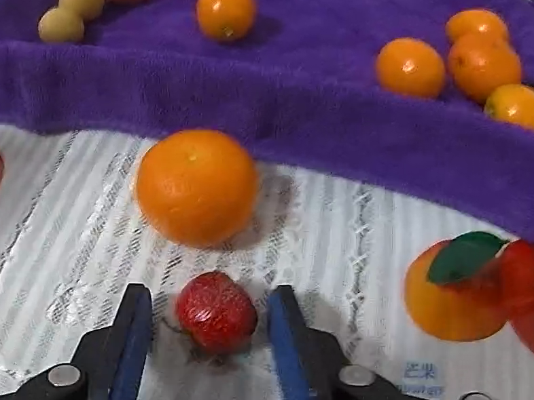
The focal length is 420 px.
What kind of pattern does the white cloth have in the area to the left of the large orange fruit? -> It has a textured, lace-like pattern of stripes.
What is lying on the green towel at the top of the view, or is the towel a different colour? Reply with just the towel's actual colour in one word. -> Purple
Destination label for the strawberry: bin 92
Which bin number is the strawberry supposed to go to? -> Bin 92
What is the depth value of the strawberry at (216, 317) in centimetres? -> 11.0
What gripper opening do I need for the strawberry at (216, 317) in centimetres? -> 2.1
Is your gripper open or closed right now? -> It is open, with its two fingers apart on either side of a red fruit.
